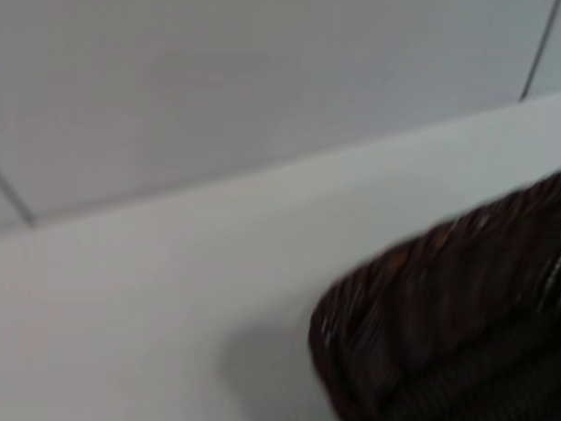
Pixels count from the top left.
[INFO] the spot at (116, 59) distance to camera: 40 cm
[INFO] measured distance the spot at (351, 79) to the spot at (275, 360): 26 cm
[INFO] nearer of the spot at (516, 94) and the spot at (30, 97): the spot at (30, 97)
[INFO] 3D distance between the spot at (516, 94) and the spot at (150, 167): 40 cm
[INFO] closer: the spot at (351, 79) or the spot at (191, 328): the spot at (191, 328)
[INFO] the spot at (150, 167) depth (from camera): 49 cm
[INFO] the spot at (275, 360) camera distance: 40 cm
